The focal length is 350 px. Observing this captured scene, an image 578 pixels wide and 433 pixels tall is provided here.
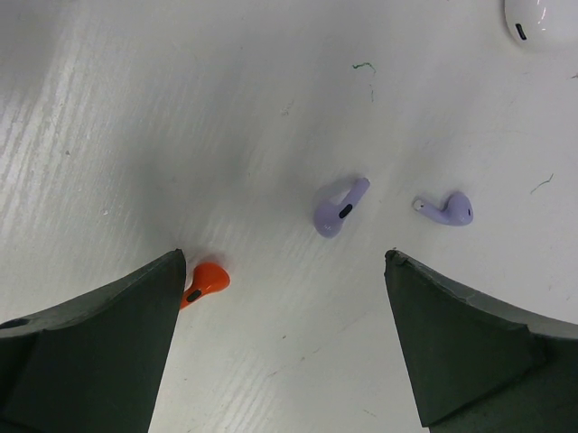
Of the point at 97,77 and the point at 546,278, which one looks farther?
the point at 546,278

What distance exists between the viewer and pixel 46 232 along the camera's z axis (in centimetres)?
13.3

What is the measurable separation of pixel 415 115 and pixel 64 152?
146 mm

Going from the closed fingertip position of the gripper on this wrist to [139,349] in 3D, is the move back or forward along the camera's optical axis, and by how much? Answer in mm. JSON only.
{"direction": "back", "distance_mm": 46}

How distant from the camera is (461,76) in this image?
0.161 meters

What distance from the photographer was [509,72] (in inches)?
6.64

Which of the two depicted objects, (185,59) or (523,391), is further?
(185,59)

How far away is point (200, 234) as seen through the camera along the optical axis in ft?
0.498

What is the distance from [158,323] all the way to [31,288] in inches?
2.45

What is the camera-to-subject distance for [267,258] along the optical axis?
16.6 cm

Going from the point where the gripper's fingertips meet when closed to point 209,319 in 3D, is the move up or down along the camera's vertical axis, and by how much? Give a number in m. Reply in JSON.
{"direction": "down", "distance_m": 0.032}

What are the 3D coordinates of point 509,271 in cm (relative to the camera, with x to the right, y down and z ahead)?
(13.9, 3.4, 22.0)

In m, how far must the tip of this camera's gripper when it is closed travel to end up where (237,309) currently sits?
0.042

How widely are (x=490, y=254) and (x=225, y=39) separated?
0.616 feet

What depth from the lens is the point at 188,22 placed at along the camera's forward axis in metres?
0.122

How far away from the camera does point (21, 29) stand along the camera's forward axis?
0.110 metres

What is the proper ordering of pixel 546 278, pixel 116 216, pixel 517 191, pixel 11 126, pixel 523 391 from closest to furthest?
1. pixel 523 391
2. pixel 11 126
3. pixel 116 216
4. pixel 517 191
5. pixel 546 278

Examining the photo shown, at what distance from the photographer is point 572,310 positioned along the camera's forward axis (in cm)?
25.7

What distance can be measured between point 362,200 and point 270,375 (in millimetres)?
108

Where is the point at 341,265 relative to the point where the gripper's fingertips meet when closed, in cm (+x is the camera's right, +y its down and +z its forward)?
(2.9, 0.8, 3.0)

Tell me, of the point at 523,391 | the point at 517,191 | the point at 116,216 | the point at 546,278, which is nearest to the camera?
the point at 523,391

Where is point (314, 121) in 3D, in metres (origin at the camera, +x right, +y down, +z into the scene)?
(0.011, -0.041, 0.149)

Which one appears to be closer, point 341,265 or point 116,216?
point 116,216

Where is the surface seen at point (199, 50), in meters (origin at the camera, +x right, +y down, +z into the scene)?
(-0.032, -0.060, 0.127)

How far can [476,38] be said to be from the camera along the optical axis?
0.157 meters

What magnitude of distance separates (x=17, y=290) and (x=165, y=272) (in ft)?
0.213

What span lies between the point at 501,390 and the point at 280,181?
10.8cm
